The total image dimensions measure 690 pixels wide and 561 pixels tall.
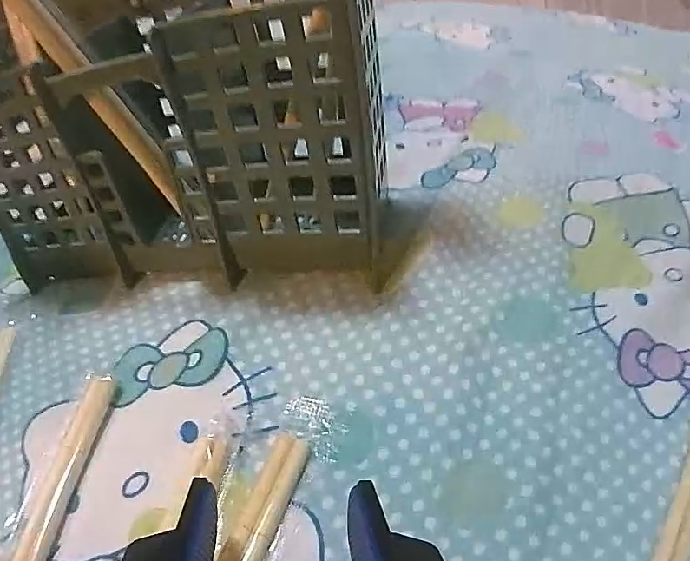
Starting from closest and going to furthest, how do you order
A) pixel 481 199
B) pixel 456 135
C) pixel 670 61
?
pixel 481 199
pixel 456 135
pixel 670 61

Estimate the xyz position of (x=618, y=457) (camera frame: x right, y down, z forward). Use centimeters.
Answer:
(8.1, 4.7, 13.4)

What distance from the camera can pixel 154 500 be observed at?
0.14 meters

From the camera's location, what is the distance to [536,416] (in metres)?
0.15

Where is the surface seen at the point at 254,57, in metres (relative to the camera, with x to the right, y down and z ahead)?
(-0.025, -0.068, 0.150)

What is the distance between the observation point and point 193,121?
0.548 ft

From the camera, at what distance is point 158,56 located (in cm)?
14.7

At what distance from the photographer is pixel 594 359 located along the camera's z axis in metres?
0.16

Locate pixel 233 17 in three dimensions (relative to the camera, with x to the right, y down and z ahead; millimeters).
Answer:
(-30, -78, 141)

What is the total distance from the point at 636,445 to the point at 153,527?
0.469 ft

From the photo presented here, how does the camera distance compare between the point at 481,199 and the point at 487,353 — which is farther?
the point at 481,199

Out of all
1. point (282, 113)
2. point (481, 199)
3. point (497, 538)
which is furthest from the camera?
point (481, 199)

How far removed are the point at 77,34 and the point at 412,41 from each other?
1.089 feet

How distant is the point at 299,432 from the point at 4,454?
10.8cm

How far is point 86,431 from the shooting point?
0.15 m

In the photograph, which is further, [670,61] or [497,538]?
[670,61]

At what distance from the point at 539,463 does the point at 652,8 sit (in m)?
0.94

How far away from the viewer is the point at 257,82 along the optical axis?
15.6 cm

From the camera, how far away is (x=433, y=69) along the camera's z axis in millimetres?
375

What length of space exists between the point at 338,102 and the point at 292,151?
0.085 ft

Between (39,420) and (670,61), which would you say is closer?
(39,420)

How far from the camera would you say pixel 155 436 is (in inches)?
6.10

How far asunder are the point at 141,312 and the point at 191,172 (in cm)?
6.1
